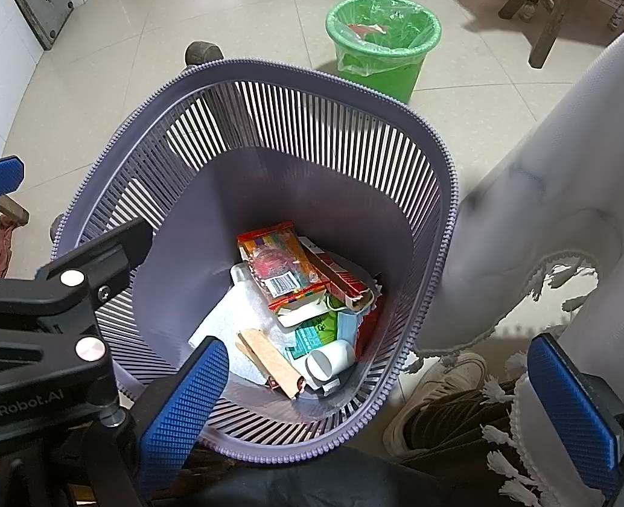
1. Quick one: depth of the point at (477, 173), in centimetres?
84.1 centimetres
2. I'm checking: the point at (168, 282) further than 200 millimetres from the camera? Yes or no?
Yes
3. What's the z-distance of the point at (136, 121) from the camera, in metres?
0.255 metres
